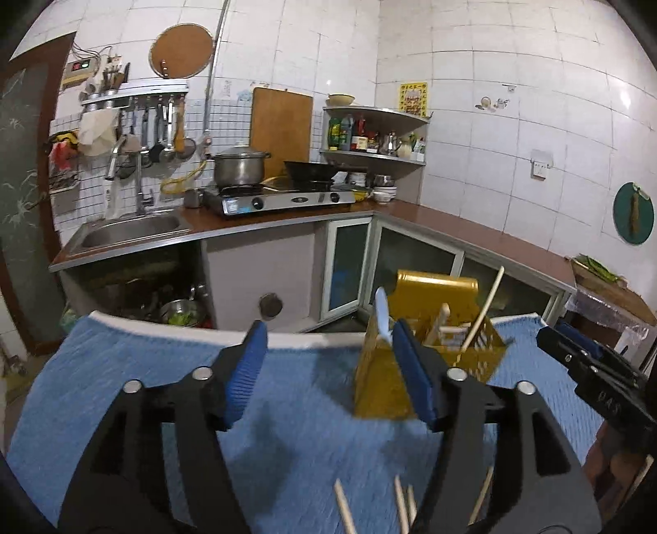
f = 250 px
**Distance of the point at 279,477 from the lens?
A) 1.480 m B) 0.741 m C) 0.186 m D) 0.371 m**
C

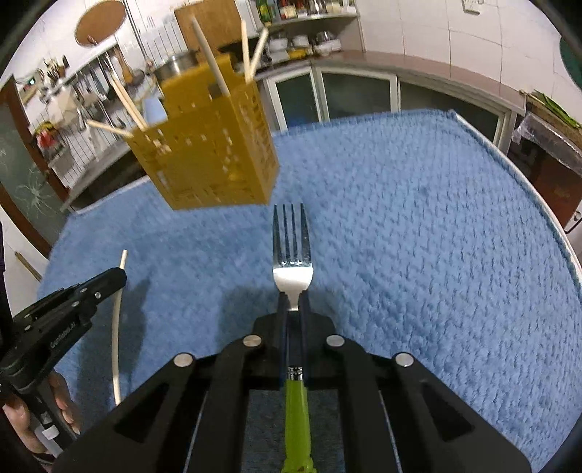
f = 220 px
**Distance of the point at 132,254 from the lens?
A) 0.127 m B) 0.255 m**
B

